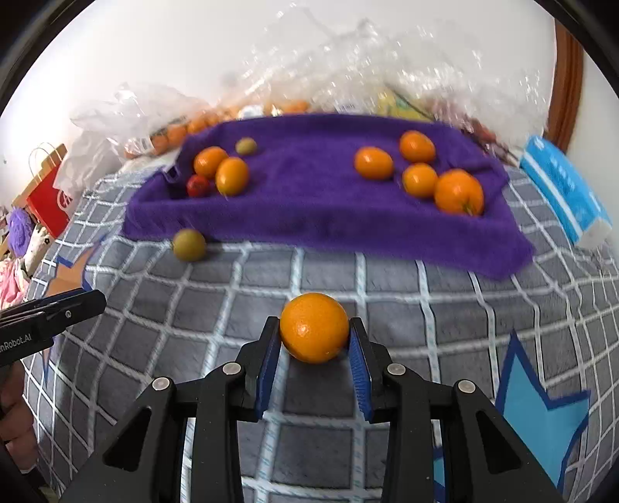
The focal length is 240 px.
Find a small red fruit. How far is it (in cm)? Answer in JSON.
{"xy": [198, 185], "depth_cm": 20.8}
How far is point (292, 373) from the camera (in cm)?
11.8
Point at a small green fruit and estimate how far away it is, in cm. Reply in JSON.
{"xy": [246, 146], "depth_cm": 25.8}
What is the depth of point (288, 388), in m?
0.11
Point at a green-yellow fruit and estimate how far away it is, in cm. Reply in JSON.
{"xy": [188, 244], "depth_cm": 15.9}
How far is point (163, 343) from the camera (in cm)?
12.8
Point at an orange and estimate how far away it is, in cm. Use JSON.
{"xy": [314, 327], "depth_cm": 10.2}
